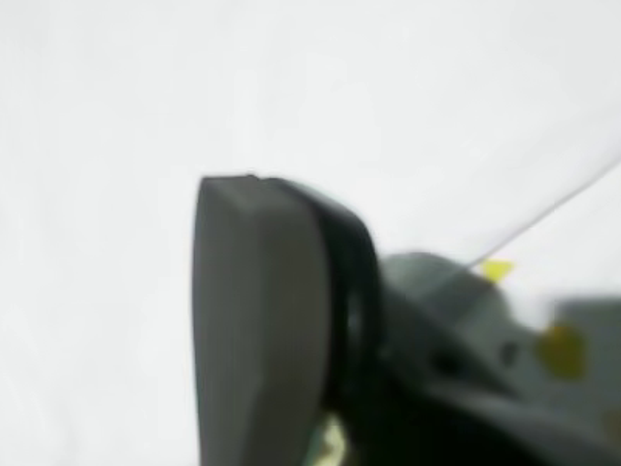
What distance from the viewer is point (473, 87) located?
0.688ft

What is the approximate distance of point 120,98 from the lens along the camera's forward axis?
274 millimetres

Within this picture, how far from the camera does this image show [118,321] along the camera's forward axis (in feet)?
0.875

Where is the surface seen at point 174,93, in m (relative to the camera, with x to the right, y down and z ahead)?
(-0.042, -0.043, 0.260)

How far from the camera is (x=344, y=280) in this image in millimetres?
90

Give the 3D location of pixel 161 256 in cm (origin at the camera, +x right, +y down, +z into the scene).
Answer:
(-4.6, 0.7, 25.7)

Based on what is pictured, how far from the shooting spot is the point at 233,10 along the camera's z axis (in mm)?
250

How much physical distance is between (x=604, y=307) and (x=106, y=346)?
0.145 meters

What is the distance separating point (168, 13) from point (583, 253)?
140 millimetres

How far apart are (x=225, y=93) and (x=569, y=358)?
0.376ft

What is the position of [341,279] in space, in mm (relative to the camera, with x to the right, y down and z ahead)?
(3, 5, 90)

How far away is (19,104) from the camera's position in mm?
304

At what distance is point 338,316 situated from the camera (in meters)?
0.089

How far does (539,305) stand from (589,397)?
21 millimetres

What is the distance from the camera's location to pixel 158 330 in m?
0.256

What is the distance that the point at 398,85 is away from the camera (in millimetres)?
219
